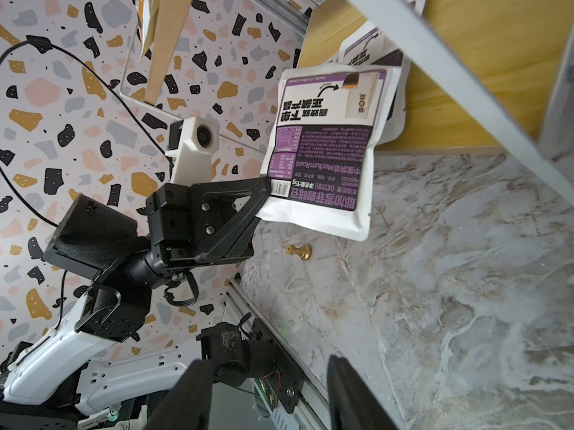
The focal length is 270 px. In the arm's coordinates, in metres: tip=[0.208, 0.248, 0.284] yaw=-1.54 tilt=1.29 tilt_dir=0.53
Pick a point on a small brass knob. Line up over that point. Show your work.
Small brass knob: pixel (298, 251)
Spot straight below the gripper: (568, 387)
Error right in the image ≈ -0.290 m
Error up in the image ≈ 0.211 m
Image right, in the arm's axes = (cos(yaw), sin(yaw)) = (cos(-1.54), sin(-1.54)) = (0.031, -1.000)
Image up, in the arm's axes = (-sin(yaw), cos(yaw)) = (1.000, 0.031)
Move = error right × image right + error up × image up = -0.290 × (0.031, -1.000) + 0.211 × (1.000, 0.031) = (0.202, 0.297) m
Target = tip + move = (0.208, 0.248) + (0.202, 0.297) = (0.410, 0.545) m
Length of the move = √(0.202² + 0.297²) = 0.359 m
Lined up before the move (within 0.02 m)? 0.359 ≥ 0.02, so no
